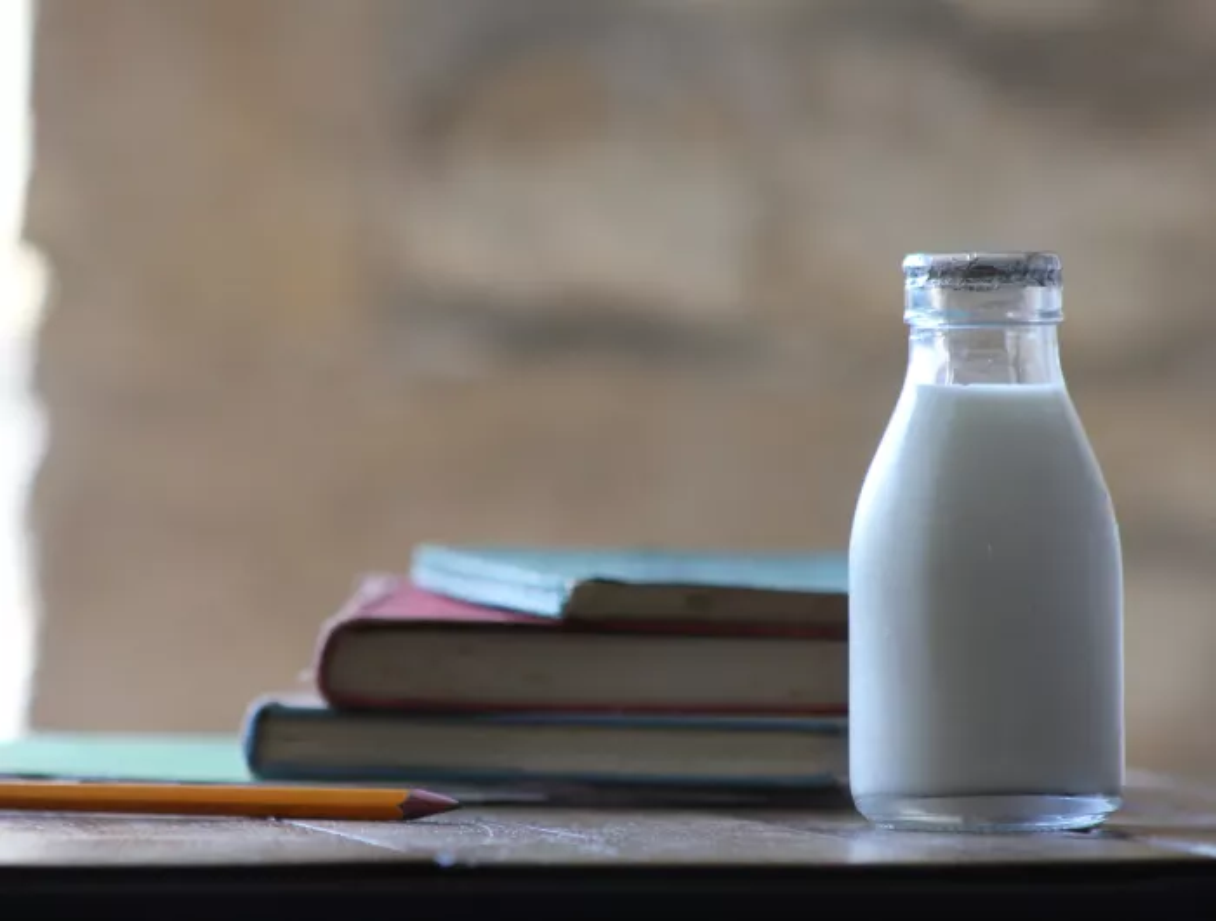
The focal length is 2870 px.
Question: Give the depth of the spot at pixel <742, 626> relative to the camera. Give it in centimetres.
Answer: The camera is 75.6 cm from the spot at pixel <742, 626>.

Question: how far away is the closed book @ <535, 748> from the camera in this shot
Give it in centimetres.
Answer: It's roughly 75.6 cm from the lens.

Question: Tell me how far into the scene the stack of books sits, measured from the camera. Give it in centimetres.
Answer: Looks like 75.7 cm.

